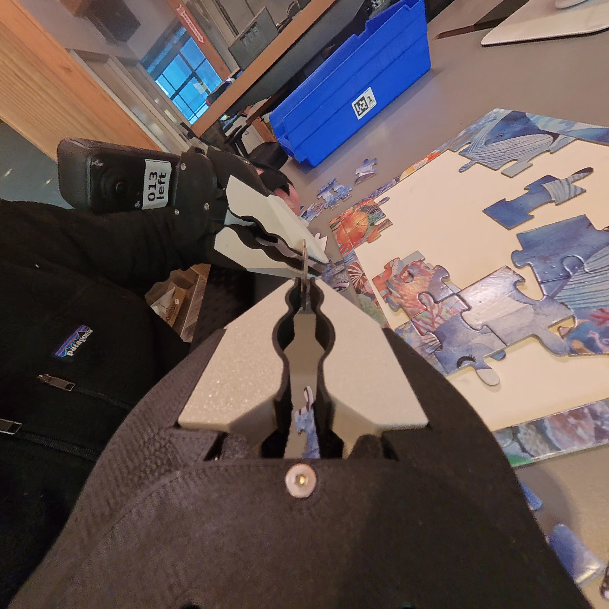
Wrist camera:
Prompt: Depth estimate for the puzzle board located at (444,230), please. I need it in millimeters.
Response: approximately 223 millimeters

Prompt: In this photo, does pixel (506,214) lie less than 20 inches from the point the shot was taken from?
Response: yes

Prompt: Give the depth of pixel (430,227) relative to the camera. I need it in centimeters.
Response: approximately 23.5 centimeters

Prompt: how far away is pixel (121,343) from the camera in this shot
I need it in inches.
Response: approximately 11.5 inches

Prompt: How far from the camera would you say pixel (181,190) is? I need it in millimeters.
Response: approximately 228 millimeters

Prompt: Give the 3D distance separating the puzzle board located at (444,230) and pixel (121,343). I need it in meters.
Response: approximately 0.356 meters

